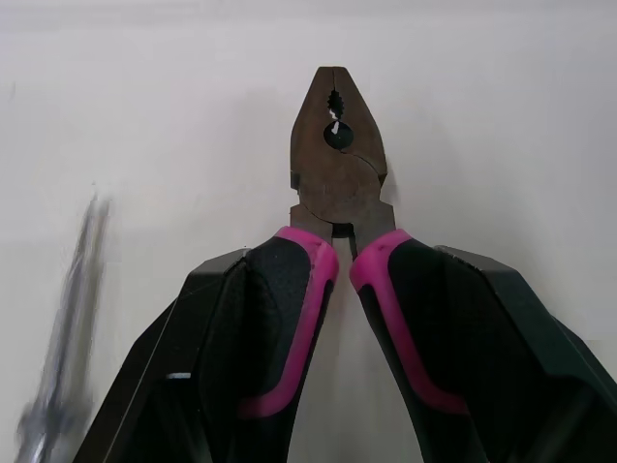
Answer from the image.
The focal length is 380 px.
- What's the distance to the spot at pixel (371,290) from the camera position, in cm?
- around 8.4 centimeters
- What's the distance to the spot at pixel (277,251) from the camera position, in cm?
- around 8.7 centimeters
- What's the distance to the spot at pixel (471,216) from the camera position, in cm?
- around 13.6 centimeters
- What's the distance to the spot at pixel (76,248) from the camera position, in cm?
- around 12.2 centimeters
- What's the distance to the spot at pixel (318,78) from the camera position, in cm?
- around 12.3 centimeters
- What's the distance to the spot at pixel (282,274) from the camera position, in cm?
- around 8.3 centimeters
